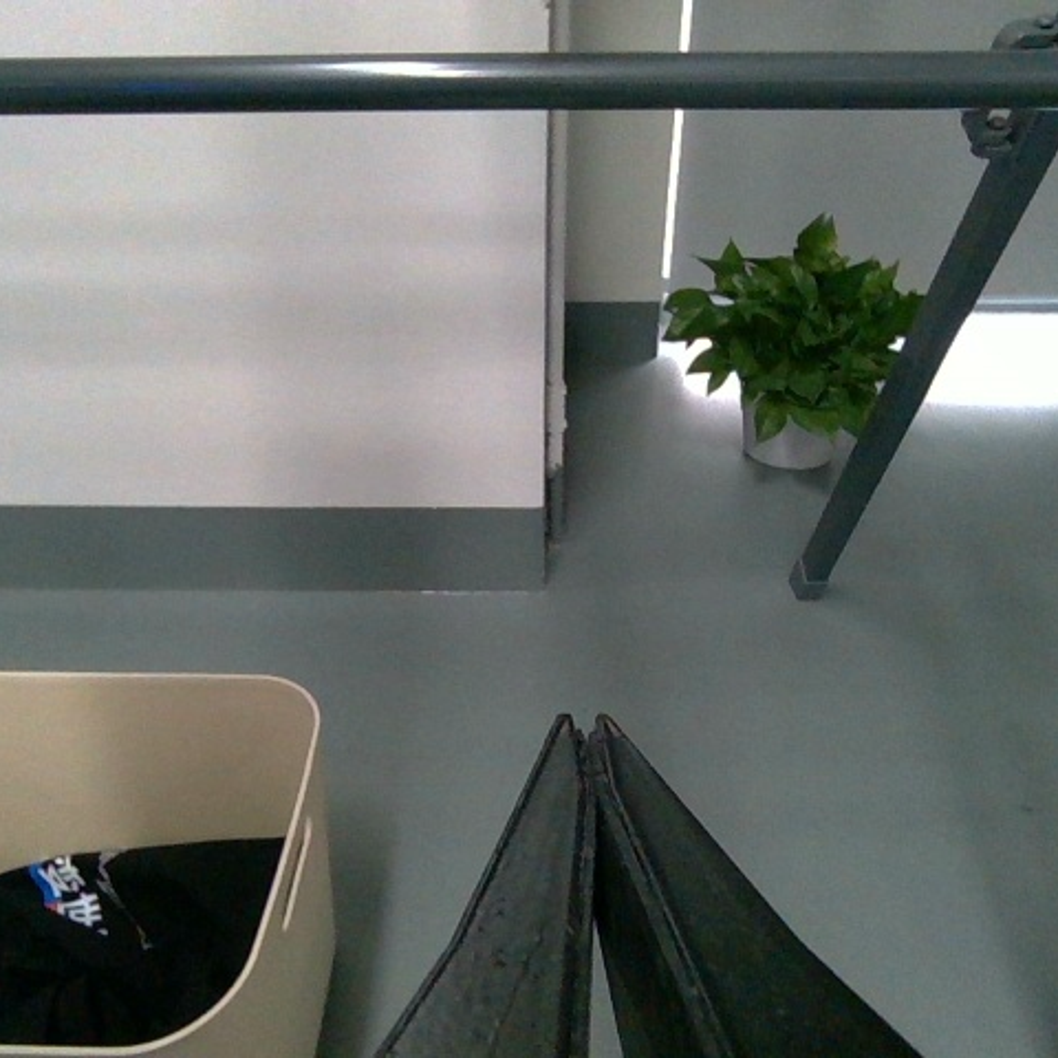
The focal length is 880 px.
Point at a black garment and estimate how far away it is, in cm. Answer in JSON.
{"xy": [95, 948], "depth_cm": 60.6}
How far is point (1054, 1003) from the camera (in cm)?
64.1
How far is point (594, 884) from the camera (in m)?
0.085
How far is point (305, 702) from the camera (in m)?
0.572
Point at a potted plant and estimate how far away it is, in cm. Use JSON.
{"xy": [805, 325], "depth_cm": 127.5}
